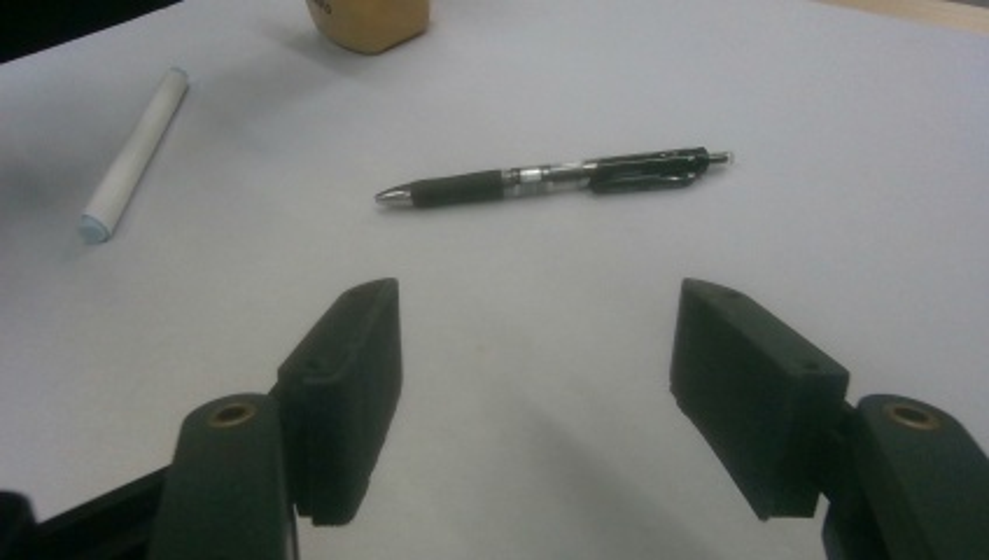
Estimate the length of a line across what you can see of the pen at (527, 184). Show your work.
Real size ≈ 15.2 cm
Endpoints: (376, 202), (729, 162)
Size in the image = √((729 - 376)² + (202 - 162)²) = 355 px
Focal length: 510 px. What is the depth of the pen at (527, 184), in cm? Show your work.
Depth = focal length × real size / size in the image = 510 × 15.2 / 355 = 21.8 cm
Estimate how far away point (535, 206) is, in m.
0.21
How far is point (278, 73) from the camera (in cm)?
31.4
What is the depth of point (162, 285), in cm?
20.3
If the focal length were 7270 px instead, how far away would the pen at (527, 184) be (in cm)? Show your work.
Depth = focal length × real size / size in the image = 7270 × 15.2 / 355 = 311.3 cm
